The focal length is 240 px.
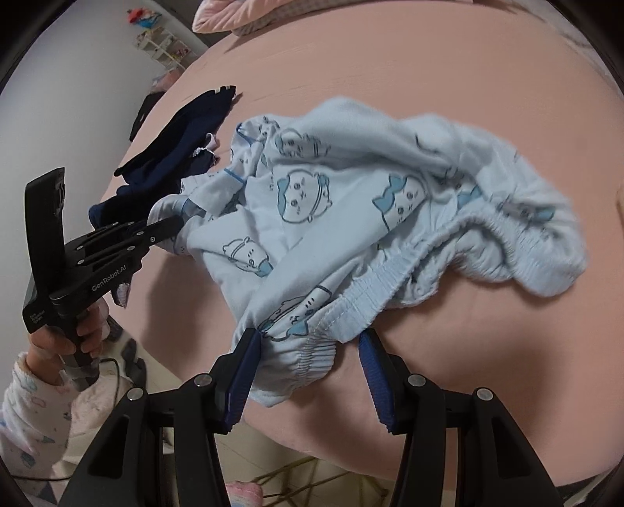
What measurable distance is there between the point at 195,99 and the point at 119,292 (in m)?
0.342

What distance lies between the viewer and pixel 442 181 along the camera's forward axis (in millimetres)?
118

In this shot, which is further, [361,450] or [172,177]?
[172,177]

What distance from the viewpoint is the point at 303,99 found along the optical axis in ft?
0.811

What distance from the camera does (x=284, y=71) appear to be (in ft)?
1.002

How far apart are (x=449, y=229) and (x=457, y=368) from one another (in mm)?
77

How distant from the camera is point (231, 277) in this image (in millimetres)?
159

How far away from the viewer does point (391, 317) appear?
0.442ft

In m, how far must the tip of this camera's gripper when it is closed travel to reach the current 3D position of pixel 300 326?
0.016

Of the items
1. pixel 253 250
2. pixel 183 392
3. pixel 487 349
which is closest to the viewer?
pixel 183 392

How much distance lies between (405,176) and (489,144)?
0.200 feet

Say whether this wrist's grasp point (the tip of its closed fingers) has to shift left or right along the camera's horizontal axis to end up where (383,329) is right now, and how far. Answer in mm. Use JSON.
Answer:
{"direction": "right", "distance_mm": 41}

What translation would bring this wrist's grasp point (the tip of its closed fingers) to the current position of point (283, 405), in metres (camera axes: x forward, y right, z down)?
(0.019, -0.021, 0.059)

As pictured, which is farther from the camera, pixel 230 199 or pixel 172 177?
pixel 172 177

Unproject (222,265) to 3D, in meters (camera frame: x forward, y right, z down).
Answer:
(0.165, -0.064, -0.002)

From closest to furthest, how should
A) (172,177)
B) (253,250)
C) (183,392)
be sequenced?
(183,392)
(253,250)
(172,177)

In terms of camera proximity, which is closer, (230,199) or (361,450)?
(361,450)

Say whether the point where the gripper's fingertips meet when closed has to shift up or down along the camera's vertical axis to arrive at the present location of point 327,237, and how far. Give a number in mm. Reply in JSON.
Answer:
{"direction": "up", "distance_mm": 52}

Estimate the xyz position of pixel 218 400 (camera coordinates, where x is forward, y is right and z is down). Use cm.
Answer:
(6.7, -3.1, 4.4)

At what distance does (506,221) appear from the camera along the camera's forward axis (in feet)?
0.307

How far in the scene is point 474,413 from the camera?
55 millimetres

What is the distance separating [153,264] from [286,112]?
271 millimetres

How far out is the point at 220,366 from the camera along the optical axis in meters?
0.085

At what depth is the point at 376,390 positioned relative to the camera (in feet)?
0.278

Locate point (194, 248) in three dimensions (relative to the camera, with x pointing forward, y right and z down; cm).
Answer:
(17.6, -9.4, -1.6)

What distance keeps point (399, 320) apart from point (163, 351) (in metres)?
0.248

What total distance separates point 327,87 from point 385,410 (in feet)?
1.044
